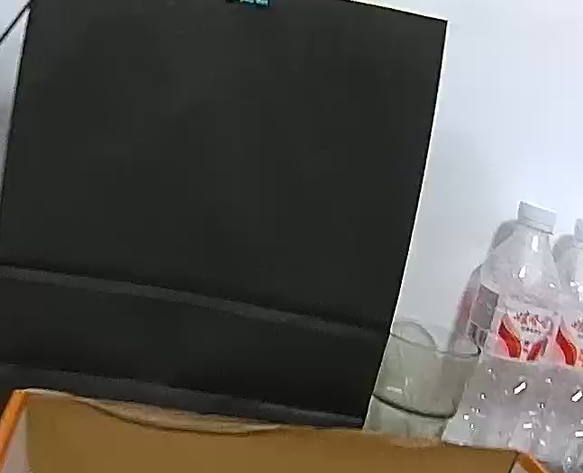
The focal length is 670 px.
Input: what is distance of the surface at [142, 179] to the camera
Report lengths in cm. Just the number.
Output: 40.0
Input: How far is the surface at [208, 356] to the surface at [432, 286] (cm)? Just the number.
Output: 23.0
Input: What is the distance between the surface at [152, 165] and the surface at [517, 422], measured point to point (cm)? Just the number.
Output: 37.3
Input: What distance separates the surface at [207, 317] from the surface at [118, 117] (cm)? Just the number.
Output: 13.5
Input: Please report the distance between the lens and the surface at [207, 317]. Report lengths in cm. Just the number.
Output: 41.8
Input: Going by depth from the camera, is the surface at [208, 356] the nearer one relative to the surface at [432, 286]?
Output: yes
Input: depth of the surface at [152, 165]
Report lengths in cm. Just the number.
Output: 40.0
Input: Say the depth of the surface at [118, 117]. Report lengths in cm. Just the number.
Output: 39.2
